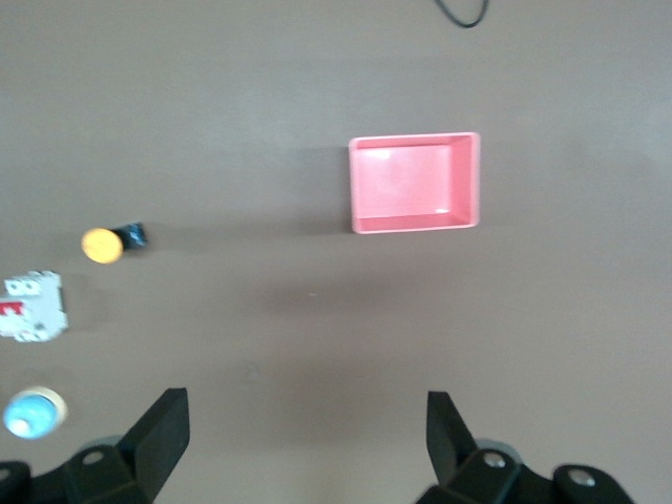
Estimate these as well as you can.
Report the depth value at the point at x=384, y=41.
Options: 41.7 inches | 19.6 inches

19.6 inches

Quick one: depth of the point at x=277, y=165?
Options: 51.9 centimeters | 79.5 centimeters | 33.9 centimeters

51.9 centimeters

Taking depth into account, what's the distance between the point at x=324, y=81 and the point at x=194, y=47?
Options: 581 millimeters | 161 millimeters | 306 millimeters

161 millimeters

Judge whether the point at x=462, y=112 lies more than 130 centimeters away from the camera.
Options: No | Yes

No

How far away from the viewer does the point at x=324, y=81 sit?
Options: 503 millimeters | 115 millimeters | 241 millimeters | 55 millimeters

503 millimeters

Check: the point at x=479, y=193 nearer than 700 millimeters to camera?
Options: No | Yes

Yes

